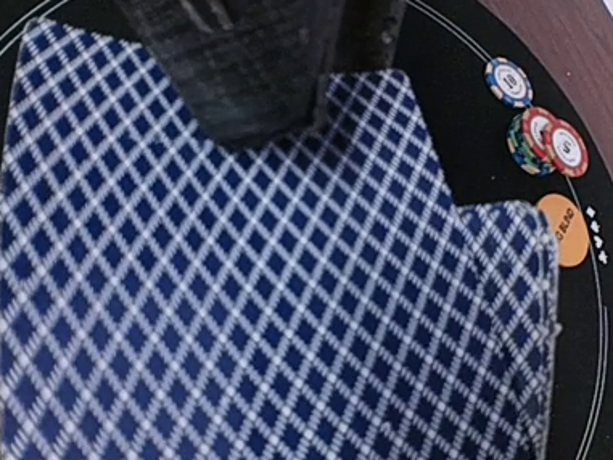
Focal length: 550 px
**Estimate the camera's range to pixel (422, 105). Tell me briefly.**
Relative to the camera, pixel (422, 105) sits at a depth of 0.315 m.

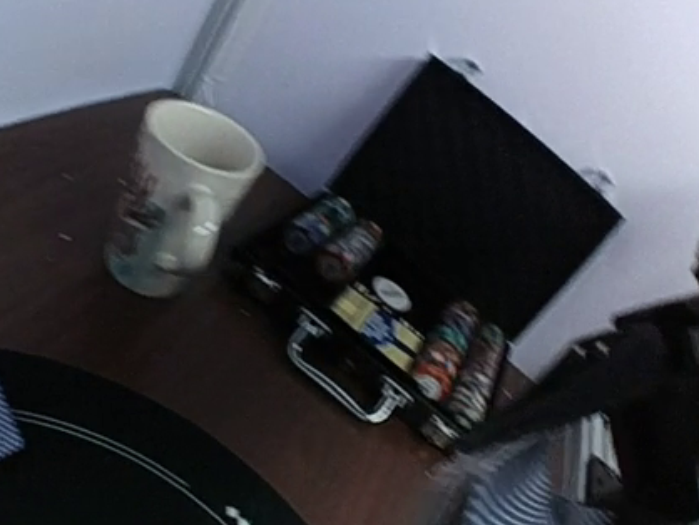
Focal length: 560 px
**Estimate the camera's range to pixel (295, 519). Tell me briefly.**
Relative to the camera, pixel (295, 519) sits at a depth of 0.362 m.

